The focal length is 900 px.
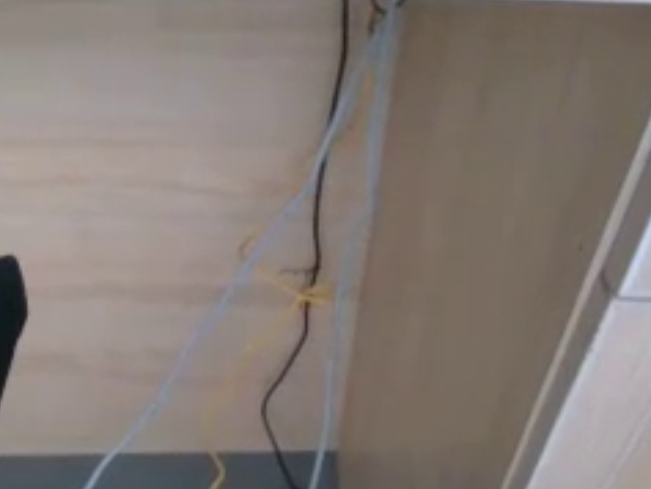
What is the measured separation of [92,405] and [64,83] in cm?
45.7

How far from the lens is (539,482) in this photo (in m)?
0.458

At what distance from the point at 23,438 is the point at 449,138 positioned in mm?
773

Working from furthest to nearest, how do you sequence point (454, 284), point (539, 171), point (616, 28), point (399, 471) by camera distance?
point (399, 471)
point (454, 284)
point (539, 171)
point (616, 28)

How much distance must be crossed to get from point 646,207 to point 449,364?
0.927 ft

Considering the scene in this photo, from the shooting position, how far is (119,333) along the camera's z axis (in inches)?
40.44

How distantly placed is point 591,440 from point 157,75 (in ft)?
1.738

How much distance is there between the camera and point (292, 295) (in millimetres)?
1000

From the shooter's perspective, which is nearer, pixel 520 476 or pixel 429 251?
pixel 520 476

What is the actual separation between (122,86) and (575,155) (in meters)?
0.516

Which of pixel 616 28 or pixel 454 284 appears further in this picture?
pixel 454 284

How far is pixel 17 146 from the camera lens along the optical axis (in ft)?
2.801

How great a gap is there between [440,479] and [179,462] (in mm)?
623

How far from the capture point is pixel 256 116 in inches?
33.40

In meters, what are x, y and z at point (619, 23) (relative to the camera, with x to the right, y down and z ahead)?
(0.118, -0.087, 0.369)

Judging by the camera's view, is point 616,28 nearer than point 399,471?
Yes

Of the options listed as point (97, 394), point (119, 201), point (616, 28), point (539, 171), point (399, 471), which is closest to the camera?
point (616, 28)

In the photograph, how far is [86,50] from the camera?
79.5cm

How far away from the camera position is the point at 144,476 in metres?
1.156

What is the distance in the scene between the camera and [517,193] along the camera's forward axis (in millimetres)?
483

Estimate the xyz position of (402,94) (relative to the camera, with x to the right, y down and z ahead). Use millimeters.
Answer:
(65, -121, 763)

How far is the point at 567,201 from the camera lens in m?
0.418

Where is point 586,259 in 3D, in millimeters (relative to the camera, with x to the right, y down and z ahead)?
(114, 8, 394)
